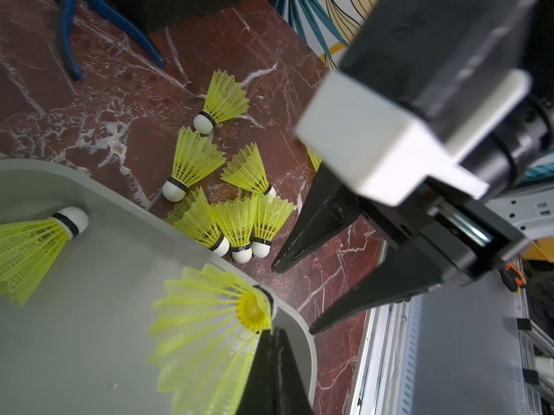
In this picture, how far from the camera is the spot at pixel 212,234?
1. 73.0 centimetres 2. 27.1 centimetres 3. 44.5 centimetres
2
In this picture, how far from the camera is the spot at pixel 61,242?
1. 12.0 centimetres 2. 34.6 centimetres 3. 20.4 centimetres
3
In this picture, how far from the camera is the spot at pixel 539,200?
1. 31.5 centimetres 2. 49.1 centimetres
1
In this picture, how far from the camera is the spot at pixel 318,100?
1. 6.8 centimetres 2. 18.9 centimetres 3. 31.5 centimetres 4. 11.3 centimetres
1
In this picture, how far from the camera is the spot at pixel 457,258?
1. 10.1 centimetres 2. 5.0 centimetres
1
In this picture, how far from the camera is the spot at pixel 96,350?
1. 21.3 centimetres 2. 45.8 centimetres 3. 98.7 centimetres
1
